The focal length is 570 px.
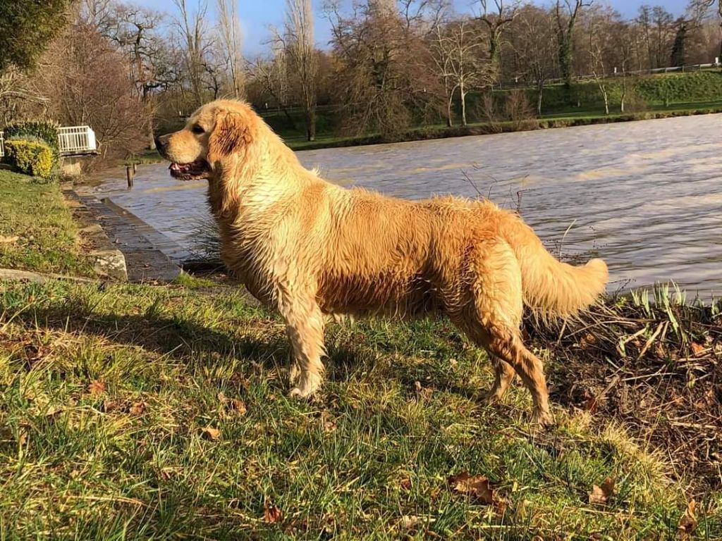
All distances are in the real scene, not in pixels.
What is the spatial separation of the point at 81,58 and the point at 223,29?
2131 centimetres

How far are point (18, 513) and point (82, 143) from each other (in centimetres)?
3763

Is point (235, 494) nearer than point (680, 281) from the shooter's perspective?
Yes

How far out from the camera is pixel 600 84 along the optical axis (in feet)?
201

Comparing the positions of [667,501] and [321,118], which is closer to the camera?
[667,501]

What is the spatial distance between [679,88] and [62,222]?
6691 centimetres

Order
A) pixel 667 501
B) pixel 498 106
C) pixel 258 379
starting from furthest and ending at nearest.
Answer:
pixel 498 106
pixel 258 379
pixel 667 501

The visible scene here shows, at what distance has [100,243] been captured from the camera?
10586 mm

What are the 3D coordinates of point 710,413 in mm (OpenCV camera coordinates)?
(2852, 1171, 4672)

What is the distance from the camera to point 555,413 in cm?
435

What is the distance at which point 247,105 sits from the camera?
15.4ft

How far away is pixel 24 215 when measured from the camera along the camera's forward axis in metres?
11.9

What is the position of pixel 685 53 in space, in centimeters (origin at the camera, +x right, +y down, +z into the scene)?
(4500, -3005, 7931)

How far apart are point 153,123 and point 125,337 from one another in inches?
2326

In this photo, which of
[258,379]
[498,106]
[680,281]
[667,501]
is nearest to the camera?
[667,501]

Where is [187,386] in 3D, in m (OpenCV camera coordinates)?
(-1.19, 0.80, 3.93)

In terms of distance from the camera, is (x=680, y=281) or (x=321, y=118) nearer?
(x=680, y=281)

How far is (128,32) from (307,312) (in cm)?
6964

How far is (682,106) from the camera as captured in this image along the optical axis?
55.2 metres

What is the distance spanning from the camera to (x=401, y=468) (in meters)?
3.16

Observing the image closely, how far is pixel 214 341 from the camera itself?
5.01 m

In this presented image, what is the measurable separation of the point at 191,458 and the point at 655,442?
3.40m

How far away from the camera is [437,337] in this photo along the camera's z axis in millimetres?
5844
